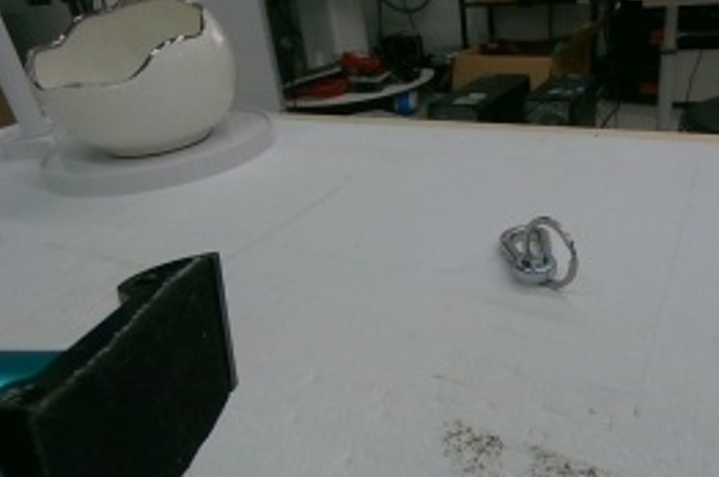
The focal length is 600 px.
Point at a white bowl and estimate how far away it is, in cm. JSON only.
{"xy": [133, 80], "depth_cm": 37.4}
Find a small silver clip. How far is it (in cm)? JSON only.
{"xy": [525, 242], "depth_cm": 27.5}
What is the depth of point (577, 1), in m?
2.824
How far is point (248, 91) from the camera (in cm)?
240.8
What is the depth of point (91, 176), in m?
0.397
